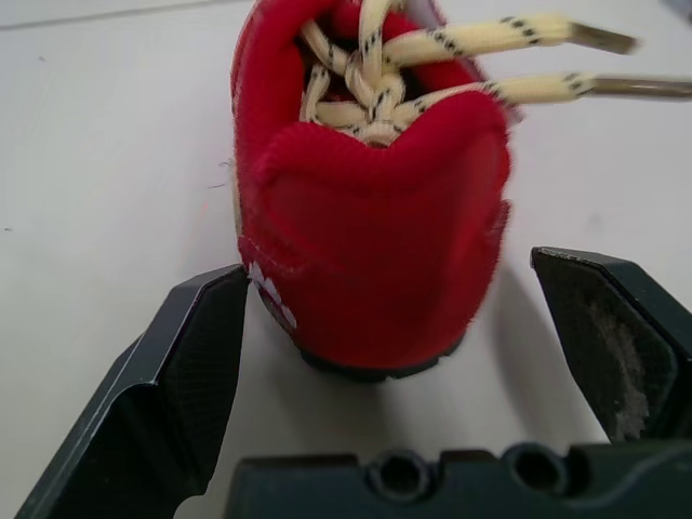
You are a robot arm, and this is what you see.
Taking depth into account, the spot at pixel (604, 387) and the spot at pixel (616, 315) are 14 millimetres apart.
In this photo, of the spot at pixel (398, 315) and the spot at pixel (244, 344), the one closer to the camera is the spot at pixel (398, 315).
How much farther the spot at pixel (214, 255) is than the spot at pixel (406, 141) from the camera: 54 millimetres.
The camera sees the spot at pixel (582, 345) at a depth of 83 millimetres.
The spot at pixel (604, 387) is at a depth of 75 millimetres.
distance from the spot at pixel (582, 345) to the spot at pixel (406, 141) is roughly 55 millimetres
